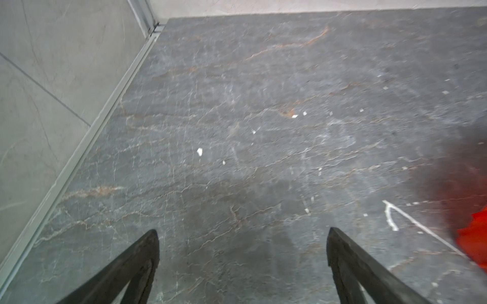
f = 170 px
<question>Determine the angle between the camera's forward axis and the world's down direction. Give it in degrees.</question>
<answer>31</answer>
